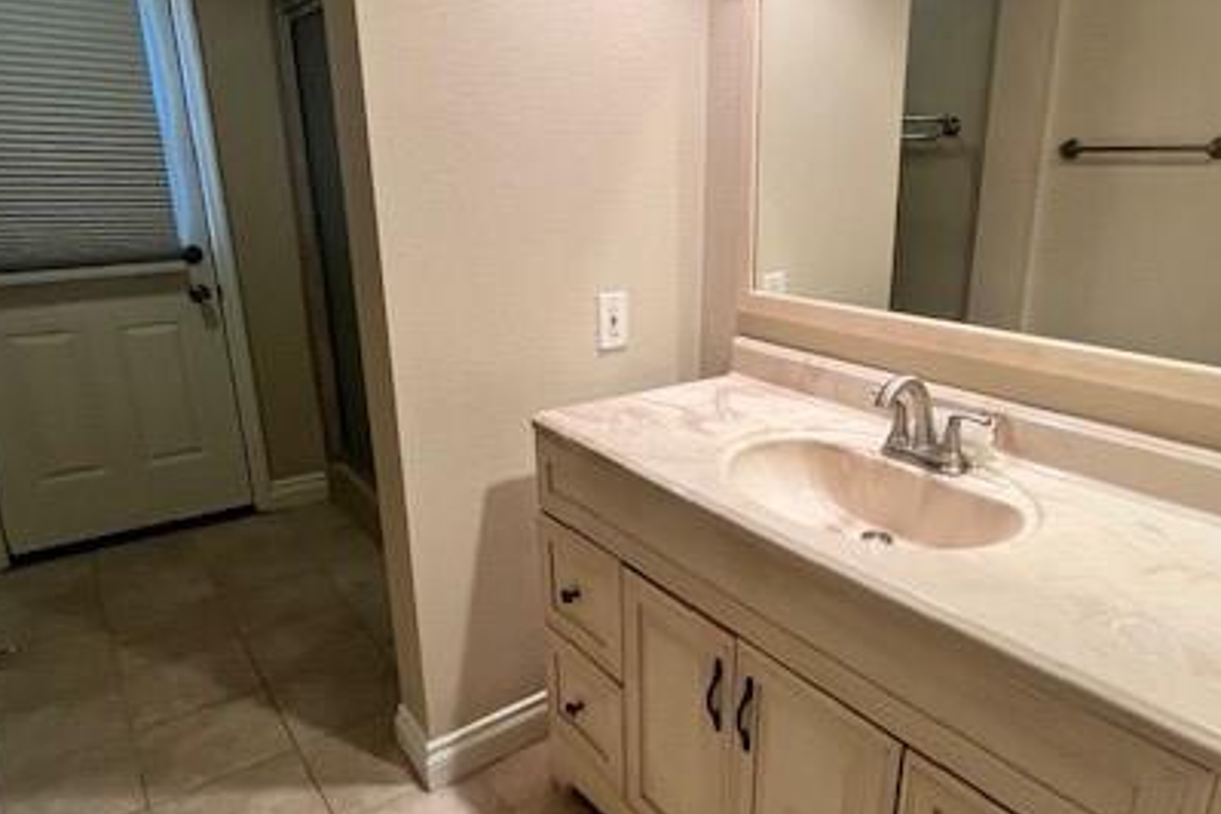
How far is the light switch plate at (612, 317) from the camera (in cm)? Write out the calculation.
Edges: (612, 289), (612, 352)
True span ~ 13.8 cm
Apparent span = 352 - 289 = 63 px
Focal length ~ 800 px
Distance from the camera = focal length * true span / apparent span = 800 * 13.8 / 63 = 175.2 cm
